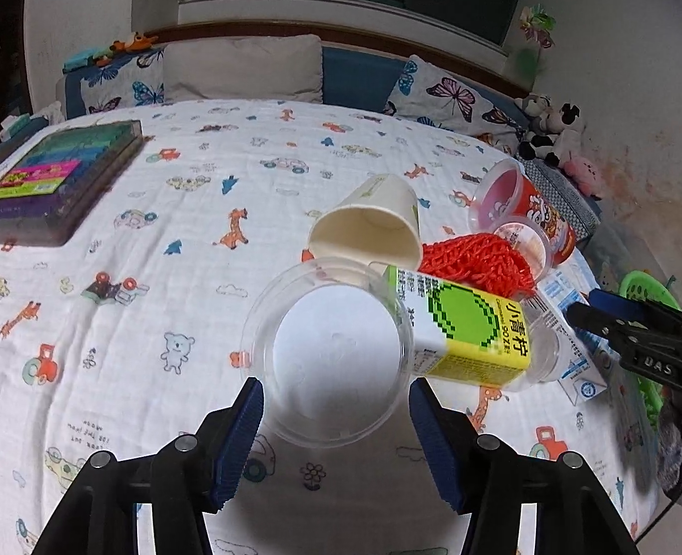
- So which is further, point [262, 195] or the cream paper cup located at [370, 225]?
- Point [262, 195].
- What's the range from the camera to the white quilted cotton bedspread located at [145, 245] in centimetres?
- About 21.8cm.
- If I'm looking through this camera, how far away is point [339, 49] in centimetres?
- About 99.9cm.
